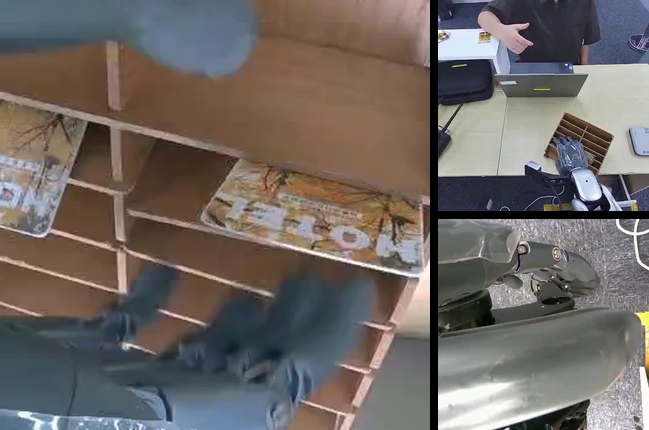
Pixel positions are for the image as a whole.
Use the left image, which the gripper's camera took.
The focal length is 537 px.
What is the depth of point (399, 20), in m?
0.181
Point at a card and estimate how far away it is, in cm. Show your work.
Pixel: (316, 217)
Opposite edges: (216, 191), (422, 240)
Size in the image = √((422 − 216)² + (240 − 191)²) = 212 px
Actual size ≈ 5.5 cm
Distance = focal length × actual size / size in the image = 537 × 5.5 / 212 = 13.9 cm
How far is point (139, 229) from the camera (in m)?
0.200
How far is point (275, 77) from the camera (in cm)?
17.7
